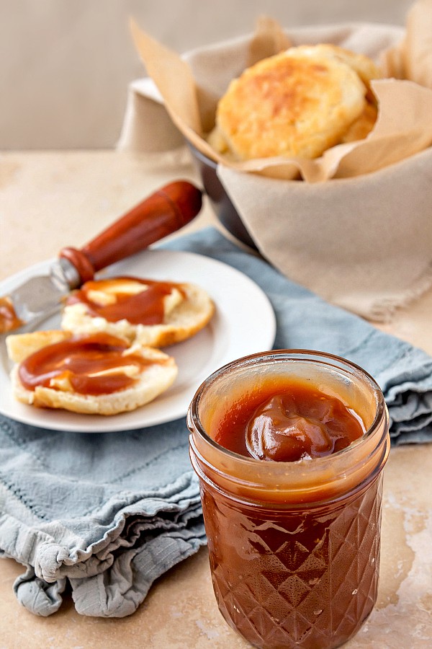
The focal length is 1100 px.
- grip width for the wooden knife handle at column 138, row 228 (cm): 2
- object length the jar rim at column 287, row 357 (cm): 7
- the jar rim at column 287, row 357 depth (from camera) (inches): 16
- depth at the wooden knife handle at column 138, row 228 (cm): 61
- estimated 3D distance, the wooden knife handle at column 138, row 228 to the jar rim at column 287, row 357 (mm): 229
